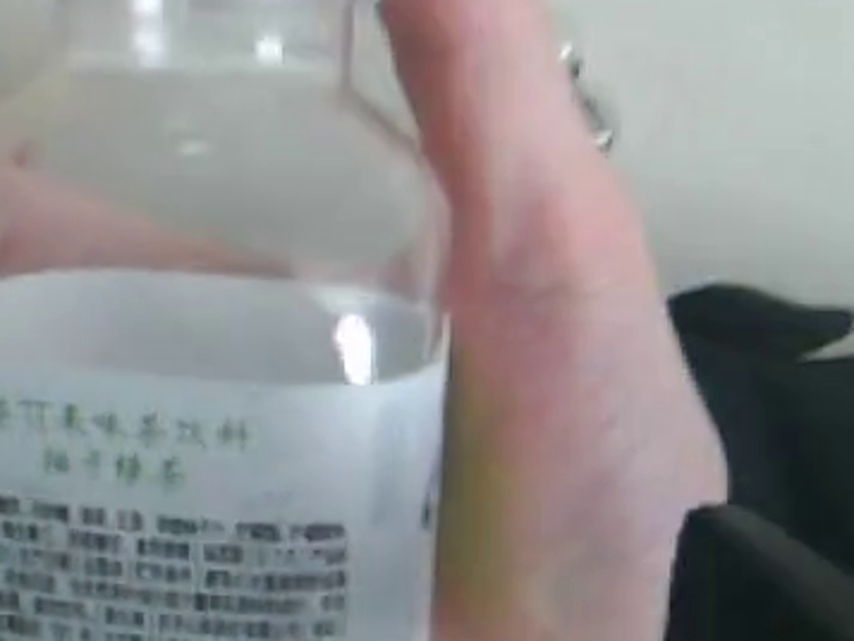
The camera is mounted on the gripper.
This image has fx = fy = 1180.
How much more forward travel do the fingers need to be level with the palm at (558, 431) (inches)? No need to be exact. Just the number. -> 1
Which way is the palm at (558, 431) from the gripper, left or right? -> right
